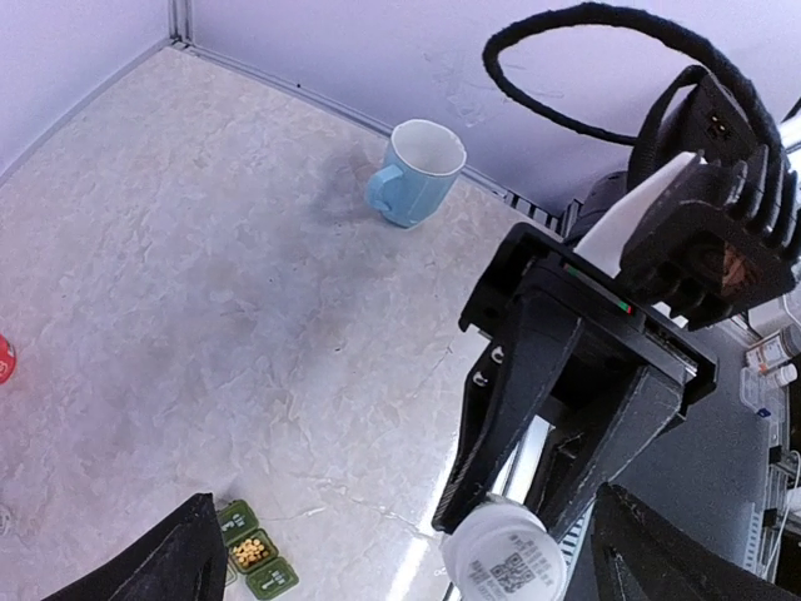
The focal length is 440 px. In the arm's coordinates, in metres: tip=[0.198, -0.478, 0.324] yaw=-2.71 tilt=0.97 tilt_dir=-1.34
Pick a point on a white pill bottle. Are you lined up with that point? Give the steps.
White pill bottle: at (502, 556)
Going straight down, the gripper lands at: (310, 515)
Gap right in the picture ≈ 0.019 m
Gap up in the picture ≈ -0.010 m
Picture right, in the arm's axes = (cos(yaw), sin(yaw)) = (cos(-2.71), sin(-2.71)) = (-0.908, -0.418)
Picture up, in the arm's axes = (-sin(yaw), cos(yaw)) = (0.418, -0.908)
Move = gap right × picture right + gap up × picture up = 0.019 × (-0.908, -0.418) + (-0.010) × (0.418, -0.908) = (-0.021, 0.001) m
Goal = tip + move = (0.198, -0.478) + (-0.021, 0.001) = (0.177, -0.477) m
Distance to move = √((-0.021)² + 0.001²) = 0.021 m
Lined up (within 0.02 m)? 0.021 ≥ 0.02, so no
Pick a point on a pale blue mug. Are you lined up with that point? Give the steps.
Pale blue mug: at (427, 155)
Going straight down, the gripper lands at: (310, 515)
Gap right in the picture ≈ 0.094 m
Gap up in the picture ≈ 0.363 m
Picture right, in the arm's axes = (cos(yaw), sin(yaw)) = (cos(-2.71), sin(-2.71)) = (-0.908, -0.418)
Picture up, in the arm's axes = (-sin(yaw), cos(yaw)) = (0.418, -0.908)
Move = gap right × picture right + gap up × picture up = 0.094 × (-0.908, -0.418) + 0.363 × (0.418, -0.908) = (0.066, -0.369) m
Goal = tip + move = (0.198, -0.478) + (0.066, -0.369) = (0.264, -0.847) m
Distance to move = √(0.066² + (-0.369)²) = 0.375 m
Lined up (within 0.02 m)? 0.375 ≥ 0.02, so no
